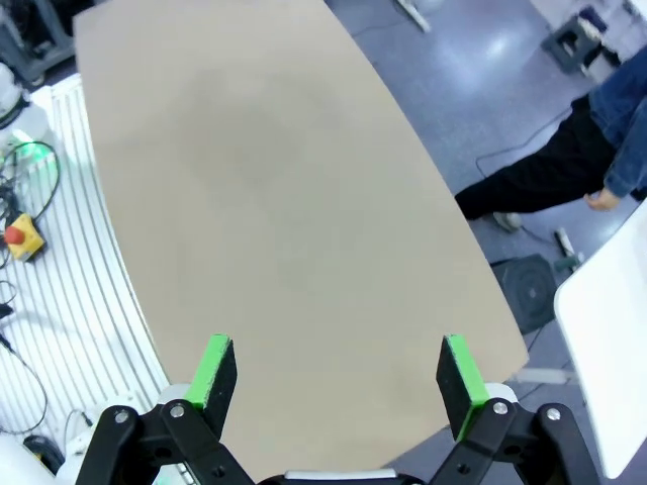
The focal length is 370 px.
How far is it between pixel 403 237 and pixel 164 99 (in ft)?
1.735

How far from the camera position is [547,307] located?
1196mm

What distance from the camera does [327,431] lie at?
1.780 feet

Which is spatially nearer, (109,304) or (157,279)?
(157,279)

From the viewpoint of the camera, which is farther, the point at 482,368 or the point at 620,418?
the point at 620,418

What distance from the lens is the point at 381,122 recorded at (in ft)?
2.282

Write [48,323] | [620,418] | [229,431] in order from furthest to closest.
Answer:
[620,418] → [48,323] → [229,431]

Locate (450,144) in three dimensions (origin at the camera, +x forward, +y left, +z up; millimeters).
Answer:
(1797, -652, 552)

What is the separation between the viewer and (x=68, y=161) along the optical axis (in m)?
0.699

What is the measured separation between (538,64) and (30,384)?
10.567 ft

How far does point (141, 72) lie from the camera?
631mm

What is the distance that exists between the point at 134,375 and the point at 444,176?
159.4cm

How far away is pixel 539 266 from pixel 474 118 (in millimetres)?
1036

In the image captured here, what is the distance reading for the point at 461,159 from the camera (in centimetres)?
178.6

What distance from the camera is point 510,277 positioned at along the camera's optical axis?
47.10 inches

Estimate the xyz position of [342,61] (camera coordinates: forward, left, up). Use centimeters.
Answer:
(71.8, -3.5, 40.7)

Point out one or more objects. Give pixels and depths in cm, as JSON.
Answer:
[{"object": "bare tan table", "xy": [264, 202], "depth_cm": 61.4}]

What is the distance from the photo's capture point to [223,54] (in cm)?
67.2
